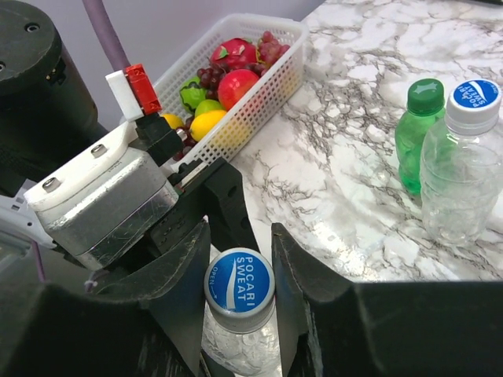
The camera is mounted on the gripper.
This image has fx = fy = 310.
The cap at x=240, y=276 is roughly 2.6 cm across.
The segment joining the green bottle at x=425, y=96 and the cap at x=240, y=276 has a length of 25.6 cm.
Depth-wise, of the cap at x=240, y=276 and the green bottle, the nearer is the cap.
